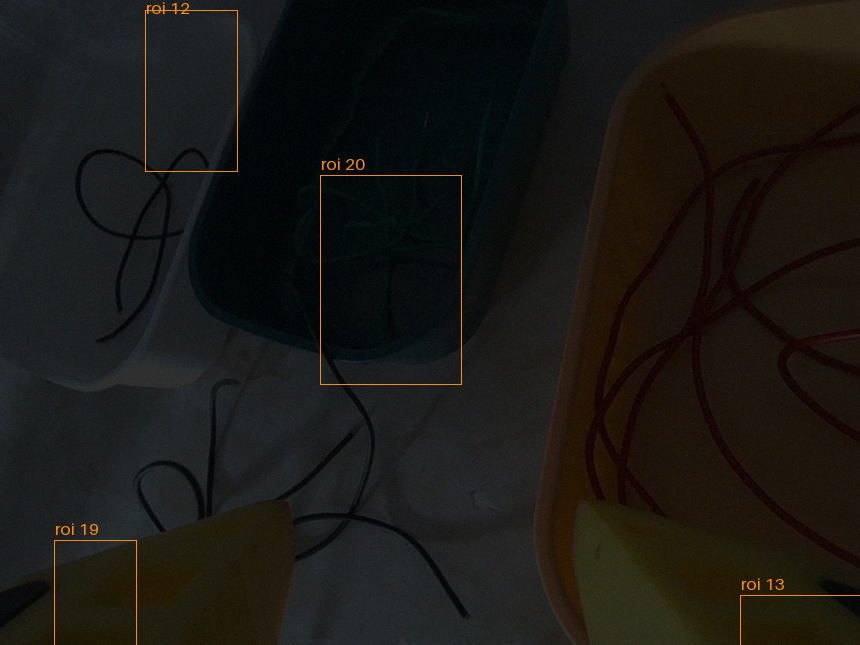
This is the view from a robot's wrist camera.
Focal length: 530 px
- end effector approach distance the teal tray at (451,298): 12.7 centimeters.
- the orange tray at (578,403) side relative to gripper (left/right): Right.
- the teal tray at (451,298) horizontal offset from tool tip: Right 0.9 centimeters.
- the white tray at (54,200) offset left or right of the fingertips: Left 25.7 centimeters.
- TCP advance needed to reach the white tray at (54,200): 29.2 centimeters.
